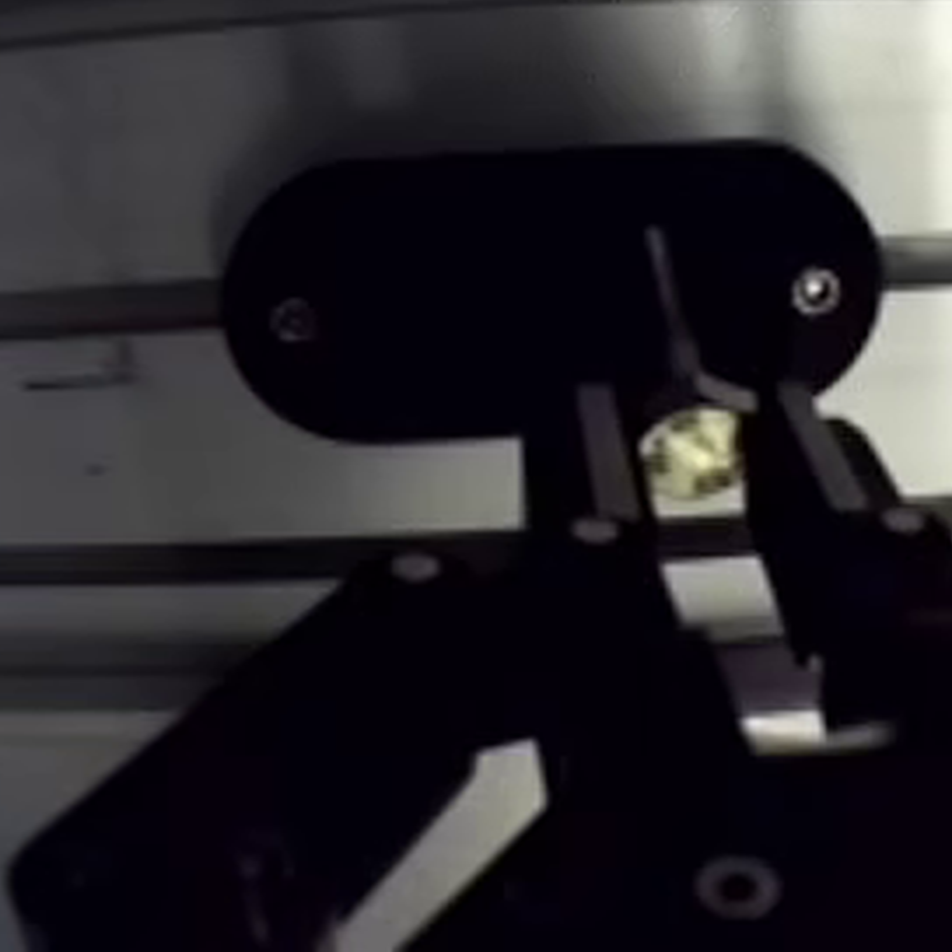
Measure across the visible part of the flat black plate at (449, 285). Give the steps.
True span ~ 10.5 cm
Opposite edges: (218, 310), (882, 273)
Apparent span = sqrt((882 - 218)**2 + (310 - 273)**2) = 665 px
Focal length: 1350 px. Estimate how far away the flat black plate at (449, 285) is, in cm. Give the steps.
Distance from the camera = focal length * true span / apparent span = 1350 * 10.5 / 665 = 21.3 cm
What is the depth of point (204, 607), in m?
0.242
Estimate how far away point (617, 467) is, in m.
0.154
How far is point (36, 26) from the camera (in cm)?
20.5
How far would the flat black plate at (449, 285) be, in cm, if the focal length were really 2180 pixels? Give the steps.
Distance from the camera = focal length * true span / apparent span = 2180 * 10.5 / 665 = 34.4 cm
